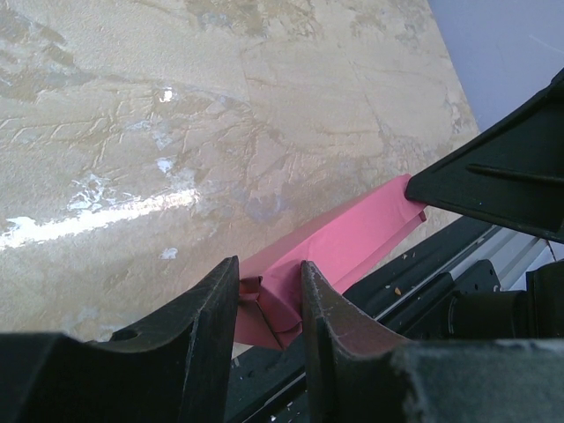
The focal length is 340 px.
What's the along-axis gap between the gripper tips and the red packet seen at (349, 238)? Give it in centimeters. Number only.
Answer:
2.0
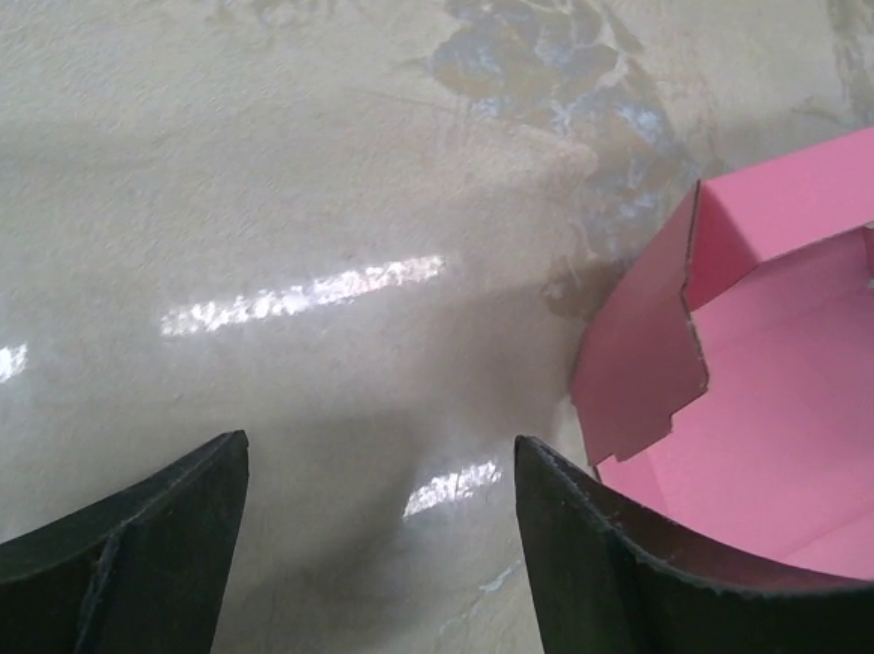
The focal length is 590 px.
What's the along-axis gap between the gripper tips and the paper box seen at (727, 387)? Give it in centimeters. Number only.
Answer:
5.2
